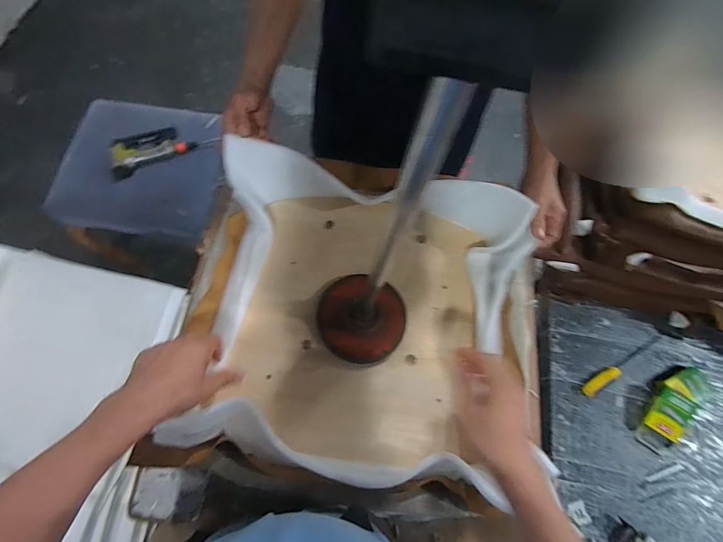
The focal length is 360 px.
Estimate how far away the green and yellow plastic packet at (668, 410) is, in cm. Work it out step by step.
Opposite edges: (697, 368), (647, 447)
Physical span ≈ 23.4 cm
Span in pixels = √((697 - 647)² + (447 - 368)²) = 93 px
Distance = focal length × physical span / span in pixels = 360 × 23.4 / 93 = 90.6 cm
